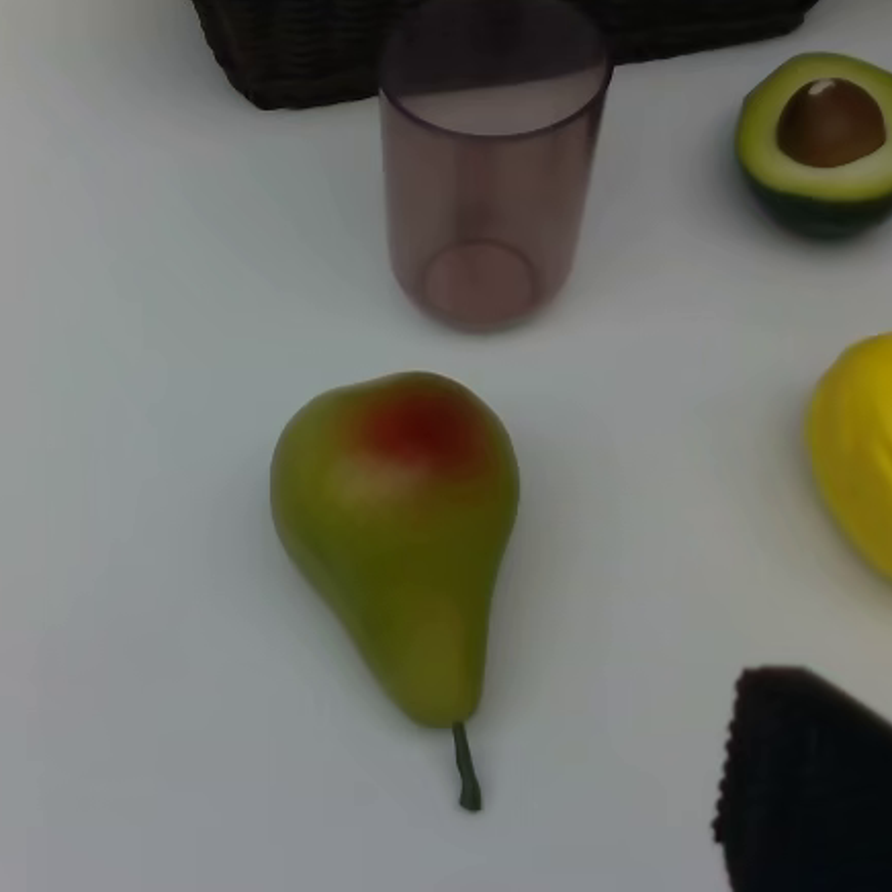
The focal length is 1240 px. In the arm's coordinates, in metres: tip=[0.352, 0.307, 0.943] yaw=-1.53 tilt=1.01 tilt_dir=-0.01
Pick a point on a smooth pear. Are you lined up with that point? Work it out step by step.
Smooth pear: pixel (397, 534)
Spot straight below the gripper: below the picture
Error right in the picture ≈ 0.036 m
Error up in the picture ≈ 0.115 m
Picture right, in the arm's axes = (cos(yaw), sin(yaw)) = (cos(-1.53), sin(-1.53)) = (0.041, -0.999)
Picture up, in the arm's axes = (-sin(yaw), cos(yaw)) = (0.999, 0.041)
Move = error right × picture right + error up × picture up = 0.036 × (0.041, -0.999) + 0.115 × (0.999, 0.041) = (0.116, -0.031) m
New position = tip + move = (0.352, 0.307) + (0.116, -0.031) = (0.468, 0.276) m
Distance to move = √(0.116² + (-0.031)²) = 0.120 m
Lined up (within 0.02 m)? 0.120 ≥ 0.02, so no
